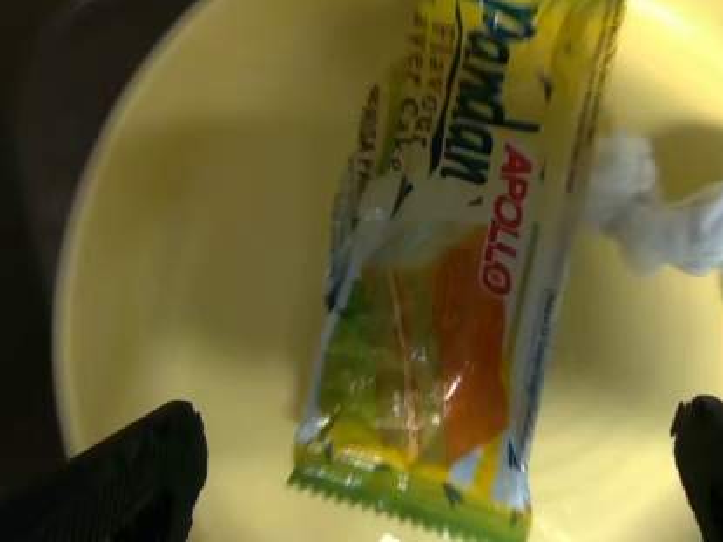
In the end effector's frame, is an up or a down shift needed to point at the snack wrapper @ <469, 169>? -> up
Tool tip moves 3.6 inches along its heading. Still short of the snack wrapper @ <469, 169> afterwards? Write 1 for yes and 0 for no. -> 0
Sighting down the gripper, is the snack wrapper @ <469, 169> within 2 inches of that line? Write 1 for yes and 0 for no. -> 1
